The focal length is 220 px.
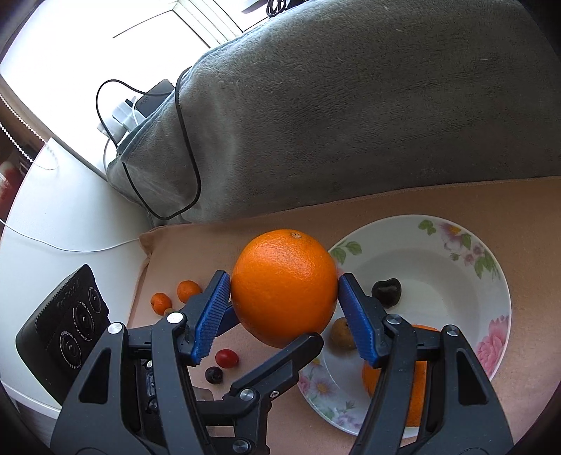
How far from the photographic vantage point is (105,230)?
0.36 metres

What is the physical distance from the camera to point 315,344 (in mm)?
98

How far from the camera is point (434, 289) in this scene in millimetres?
134

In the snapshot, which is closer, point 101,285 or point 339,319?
point 339,319

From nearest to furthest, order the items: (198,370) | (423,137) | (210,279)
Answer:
(423,137), (198,370), (210,279)

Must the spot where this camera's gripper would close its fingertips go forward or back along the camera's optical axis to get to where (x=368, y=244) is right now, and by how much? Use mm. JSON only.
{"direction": "forward", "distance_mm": 41}

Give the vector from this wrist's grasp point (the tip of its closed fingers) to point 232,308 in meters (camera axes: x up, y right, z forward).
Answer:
(-0.028, -0.037, 0.017)

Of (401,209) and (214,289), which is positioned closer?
(214,289)

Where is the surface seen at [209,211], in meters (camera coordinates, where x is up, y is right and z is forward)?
(0.013, -0.101, 0.288)

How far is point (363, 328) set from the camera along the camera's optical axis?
0.241ft

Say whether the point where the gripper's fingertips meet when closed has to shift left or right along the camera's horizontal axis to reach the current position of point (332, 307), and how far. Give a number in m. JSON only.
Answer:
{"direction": "right", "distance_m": 0.026}

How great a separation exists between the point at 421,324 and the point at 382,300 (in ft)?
0.14

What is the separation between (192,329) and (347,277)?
78mm

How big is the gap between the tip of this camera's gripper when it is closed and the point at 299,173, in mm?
91

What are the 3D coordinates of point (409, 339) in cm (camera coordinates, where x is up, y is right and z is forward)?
(-4.2, 4.5, 5.8)

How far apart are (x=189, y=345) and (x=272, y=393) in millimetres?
49

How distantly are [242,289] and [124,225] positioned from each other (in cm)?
44.8

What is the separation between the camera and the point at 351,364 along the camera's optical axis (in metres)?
0.14

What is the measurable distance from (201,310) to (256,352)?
159 millimetres

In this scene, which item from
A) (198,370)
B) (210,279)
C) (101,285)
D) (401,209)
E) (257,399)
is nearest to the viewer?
(257,399)

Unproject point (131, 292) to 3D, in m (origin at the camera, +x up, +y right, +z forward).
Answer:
(-0.167, -0.353, 0.396)

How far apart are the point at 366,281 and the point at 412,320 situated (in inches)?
2.13

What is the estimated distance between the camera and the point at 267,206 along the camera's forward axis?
0.799ft

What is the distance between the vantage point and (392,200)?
187mm

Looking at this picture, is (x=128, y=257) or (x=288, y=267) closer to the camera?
(x=288, y=267)

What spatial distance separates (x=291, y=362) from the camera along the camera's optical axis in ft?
0.29

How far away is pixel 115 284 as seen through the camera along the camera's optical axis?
14.33 inches
